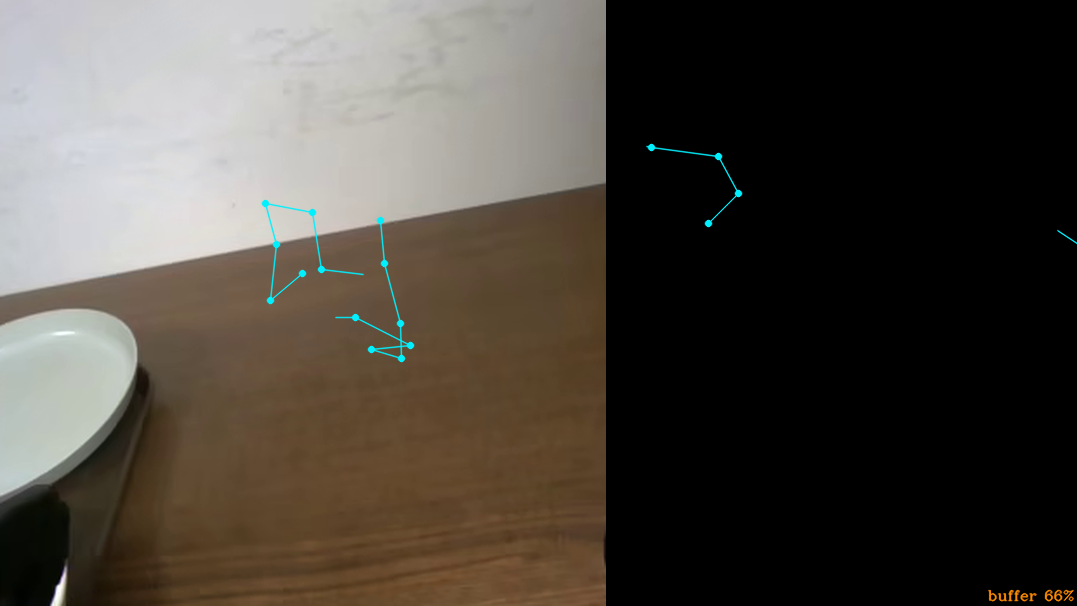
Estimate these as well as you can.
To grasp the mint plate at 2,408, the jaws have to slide left.
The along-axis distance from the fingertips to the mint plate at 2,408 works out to 28 cm.
